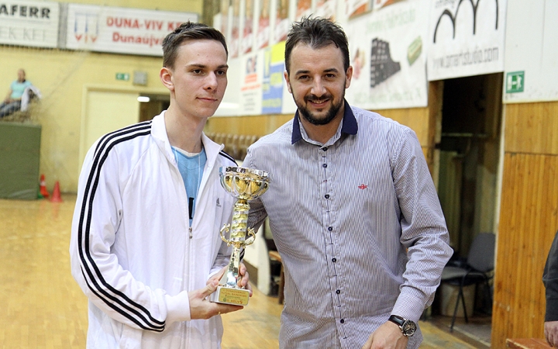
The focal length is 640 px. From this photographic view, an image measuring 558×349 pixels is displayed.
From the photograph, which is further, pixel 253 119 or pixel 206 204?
pixel 253 119

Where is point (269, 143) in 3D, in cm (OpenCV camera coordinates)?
(-4, -12, 238)

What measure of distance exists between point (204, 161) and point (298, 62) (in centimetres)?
48

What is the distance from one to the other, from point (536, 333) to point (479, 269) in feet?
5.85

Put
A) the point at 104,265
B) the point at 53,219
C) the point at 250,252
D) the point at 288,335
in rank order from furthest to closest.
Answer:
the point at 53,219 → the point at 250,252 → the point at 288,335 → the point at 104,265

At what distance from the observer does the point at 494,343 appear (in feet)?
18.3

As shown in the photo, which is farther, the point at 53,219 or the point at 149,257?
the point at 53,219

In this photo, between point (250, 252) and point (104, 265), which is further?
point (250, 252)

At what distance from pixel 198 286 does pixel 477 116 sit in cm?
713

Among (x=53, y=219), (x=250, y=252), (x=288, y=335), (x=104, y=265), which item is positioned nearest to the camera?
(x=104, y=265)

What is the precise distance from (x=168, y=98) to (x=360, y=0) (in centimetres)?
1057

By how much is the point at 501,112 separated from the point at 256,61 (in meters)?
5.59

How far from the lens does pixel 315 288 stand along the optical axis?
2.23 m

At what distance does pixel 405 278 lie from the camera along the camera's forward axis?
84.4 inches

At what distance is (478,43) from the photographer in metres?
5.81

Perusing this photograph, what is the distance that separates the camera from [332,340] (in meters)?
2.23

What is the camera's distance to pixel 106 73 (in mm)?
16047

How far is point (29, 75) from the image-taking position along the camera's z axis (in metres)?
15.5

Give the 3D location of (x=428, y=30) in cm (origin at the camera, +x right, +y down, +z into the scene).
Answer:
(155, -149, 664)

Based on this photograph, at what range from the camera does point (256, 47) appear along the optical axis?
12.6 metres

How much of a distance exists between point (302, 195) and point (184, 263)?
48cm

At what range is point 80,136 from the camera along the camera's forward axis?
52.3 feet

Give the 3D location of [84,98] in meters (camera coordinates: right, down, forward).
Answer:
(-4.81, -1.89, 15.94)
